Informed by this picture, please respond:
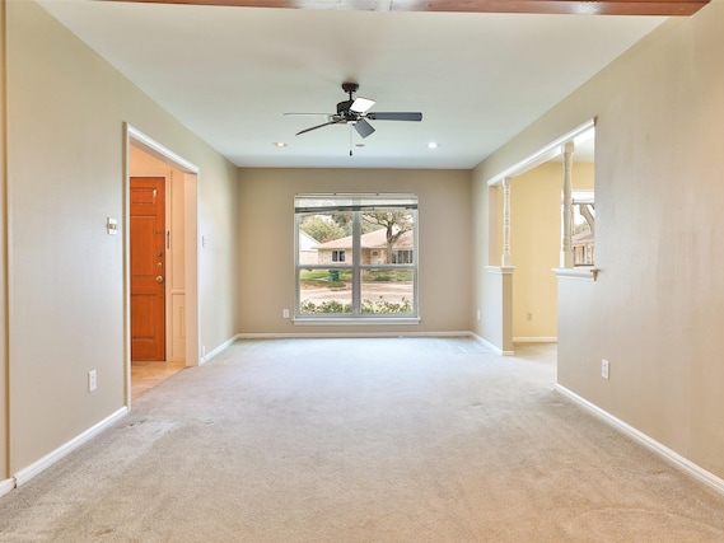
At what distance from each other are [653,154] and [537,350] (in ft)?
11.5

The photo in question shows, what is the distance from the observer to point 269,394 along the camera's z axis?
381 cm

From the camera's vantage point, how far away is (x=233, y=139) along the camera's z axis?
506cm

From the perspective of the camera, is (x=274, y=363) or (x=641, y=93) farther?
(x=274, y=363)

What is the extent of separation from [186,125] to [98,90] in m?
1.52

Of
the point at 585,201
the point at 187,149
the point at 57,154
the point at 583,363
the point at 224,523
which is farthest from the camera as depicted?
the point at 585,201

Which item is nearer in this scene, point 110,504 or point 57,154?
point 110,504

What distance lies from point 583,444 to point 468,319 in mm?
4067

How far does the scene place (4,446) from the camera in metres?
2.21

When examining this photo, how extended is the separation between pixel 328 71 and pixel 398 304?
423 cm

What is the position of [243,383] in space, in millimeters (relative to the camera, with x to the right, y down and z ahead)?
(-1079, 1023, 4190)

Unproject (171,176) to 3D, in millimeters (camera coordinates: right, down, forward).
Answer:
(-2155, -1081, 5210)

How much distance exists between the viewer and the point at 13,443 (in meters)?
2.25

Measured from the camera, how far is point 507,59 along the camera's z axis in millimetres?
2976

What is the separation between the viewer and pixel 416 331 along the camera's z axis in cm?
670

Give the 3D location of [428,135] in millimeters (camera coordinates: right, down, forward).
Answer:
(707, -1450, 4811)

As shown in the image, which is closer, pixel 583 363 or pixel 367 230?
pixel 583 363

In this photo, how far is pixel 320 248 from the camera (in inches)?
270

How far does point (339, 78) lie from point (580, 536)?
3.06m

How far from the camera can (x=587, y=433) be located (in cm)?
286

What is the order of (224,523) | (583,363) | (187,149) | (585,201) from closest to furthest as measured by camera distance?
(224,523)
(583,363)
(187,149)
(585,201)

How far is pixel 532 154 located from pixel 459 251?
2533 millimetres

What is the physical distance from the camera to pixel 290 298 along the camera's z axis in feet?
22.1
